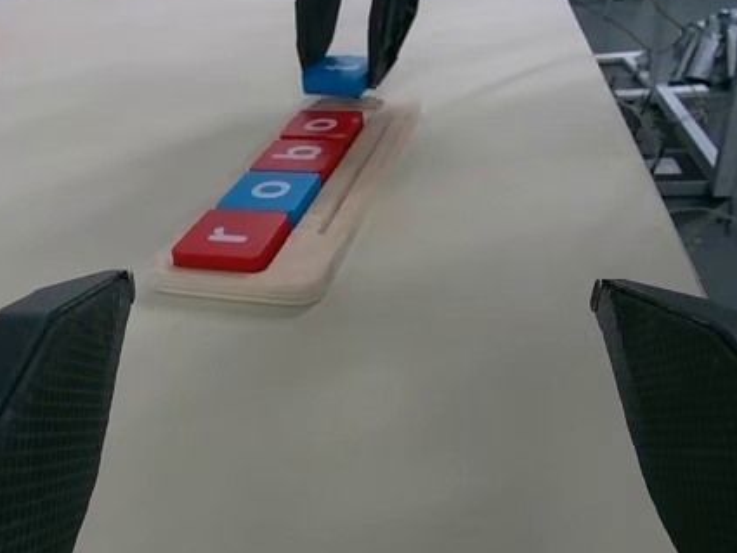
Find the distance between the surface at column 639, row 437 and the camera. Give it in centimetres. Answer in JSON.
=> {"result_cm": 9.3}
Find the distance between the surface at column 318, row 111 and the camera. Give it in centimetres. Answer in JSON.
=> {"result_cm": 31.4}
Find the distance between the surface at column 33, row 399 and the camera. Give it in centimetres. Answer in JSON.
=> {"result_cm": 6.5}
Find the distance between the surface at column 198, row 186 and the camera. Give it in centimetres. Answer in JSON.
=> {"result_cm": 28.2}
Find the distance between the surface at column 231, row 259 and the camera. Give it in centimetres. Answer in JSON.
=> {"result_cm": 20.7}
